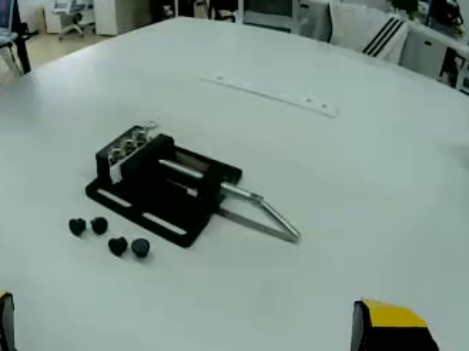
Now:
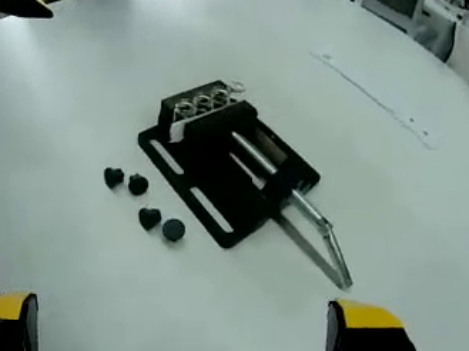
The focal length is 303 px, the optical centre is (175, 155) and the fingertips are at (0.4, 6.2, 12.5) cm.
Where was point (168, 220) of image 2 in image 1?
[133, 241]
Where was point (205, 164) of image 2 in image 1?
[147, 192]
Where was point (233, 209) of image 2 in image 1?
[180, 217]
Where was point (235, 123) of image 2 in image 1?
[159, 153]
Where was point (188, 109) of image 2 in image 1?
[119, 153]
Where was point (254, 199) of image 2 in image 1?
[195, 204]
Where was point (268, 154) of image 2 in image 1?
[194, 167]
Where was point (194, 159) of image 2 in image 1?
[136, 191]
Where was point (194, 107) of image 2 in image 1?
[123, 150]
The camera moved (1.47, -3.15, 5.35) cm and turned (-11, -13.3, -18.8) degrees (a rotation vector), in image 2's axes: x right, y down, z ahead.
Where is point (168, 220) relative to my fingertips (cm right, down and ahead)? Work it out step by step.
Same point in image 1: (133, 241)
Lens distortion: small
Corrected for the turn = (133, 241) rotated by (11, 13.3, 18.8) degrees = (188, 175)
Parallax in y = 175 - 220 = -45 px
Pixels from centre = 175 - 155 = 20 px
Depth = (focal length * move down - pixels from centre * move ahead) / parallax = (303 * (-3.15) - 20 * 5.35) / (-45) = (-954.45 - 107) / (-45) = -1061.45 / (-45) = 23.6 cm
Right of the camera = (x - centre x) * depth / focal length = (168 - 175) * 23.6 / 303 = -0.5 cm
Down from the camera = (y - centre y) * depth / focal length = (220 - 155) * 23.6 / 303 = 5.1 cm
From the fingertips = (right, down, depth) - fingertips = (-0.5, 5.1, 23.6) - (0.4, 6.2, 12.5) = (-0.9, -1.1, 11.1) cm
Between the fingers? no
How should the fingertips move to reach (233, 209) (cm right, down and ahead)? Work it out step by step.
Same point in image 1: (180, 217)
Lens distortion: small
Corrected for the turn = (180, 217) rotated by (11, 13.3, 18.8) degrees = (239, 169)
Parallax in y = 169 - 209 = -40 px
Pixels from centre = 169 - 155 = 14 px
Depth = (focal length * move down - pixels from centre * move ahead) / parallax = (303 * (-3.15) - 14 * 5.35) / (-40) = (-954.45 - 74.9) / (-40) = -1029.35 / (-40) = 25.7 cm
Right of the camera = (x - centre x) * depth / focal length = (233 - 175) * 25.7 / 303 = 4.9 cm
Down from the camera = (y - centre y) * depth / focal length = (209 - 155) * 25.7 / 303 = 4.6 cm
From the fingertips = (right, down, depth) - fingertips = (4.9, 4.6, 25.7) - (0.4, 6.2, 12.5) = (4.5, -1.6, 13.2) cm
Between the fingers? no
